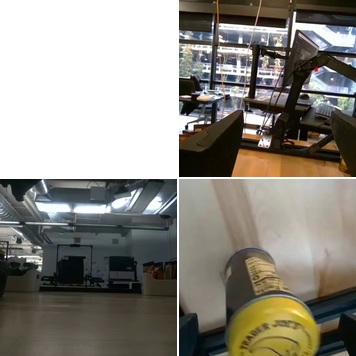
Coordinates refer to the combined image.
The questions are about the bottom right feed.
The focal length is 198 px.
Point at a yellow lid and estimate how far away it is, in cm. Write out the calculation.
Position in the image: (269, 333)
Opposite edges: (227, 337), (318, 337)
Apparent size = 318 - 227 = 91 px
Actual size ~ 4.7 cm
Depth = focal length * actual size / apparent size = 198 * 4.7 / 91 = 10.2 cm
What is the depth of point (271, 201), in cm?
16.6
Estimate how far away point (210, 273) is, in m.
0.189
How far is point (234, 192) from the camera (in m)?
0.159
